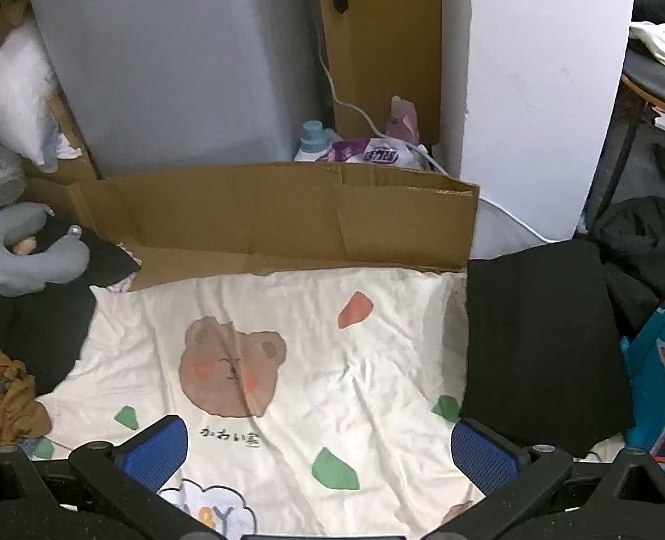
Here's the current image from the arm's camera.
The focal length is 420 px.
**Estimate depth: the flattened cardboard box located at column 286, row 216.
A) 31.8 inches B) 22.3 inches**
A

**i need the depth for the bear located at column 275, row 369
A) 19.3 inches B) 27.1 inches**
B

**Given the point at column 446, row 230 and the point at column 563, row 5, return the one closer to the camera.
A) the point at column 446, row 230 B) the point at column 563, row 5**
B

**What's the depth to the folded black garment located at column 535, row 346?
A) 22.7 inches B) 11.2 inches C) 5.5 inches**
A

**Could you check which is nearer to the camera, the point at column 195, row 444 or the point at column 165, row 249?
A) the point at column 165, row 249 B) the point at column 195, row 444**
B

**What's the distance to the point at column 498, row 353 from the camera position?
A) 22.9 inches B) 37.2 inches**
A

